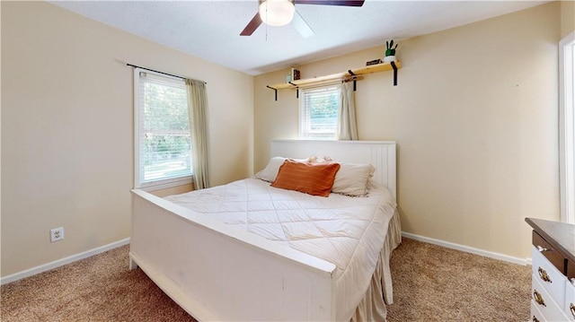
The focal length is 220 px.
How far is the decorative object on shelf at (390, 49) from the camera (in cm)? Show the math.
Endpoints: (392, 39), (389, 62)
Actual size ≈ 26.5 cm
Size in pixels = √((392 - 389)² + (62 - 39)²) = 23 px
Depth = focal length · actual size / size in pixels = 220 · 26.5 / 23 = 253.5 cm
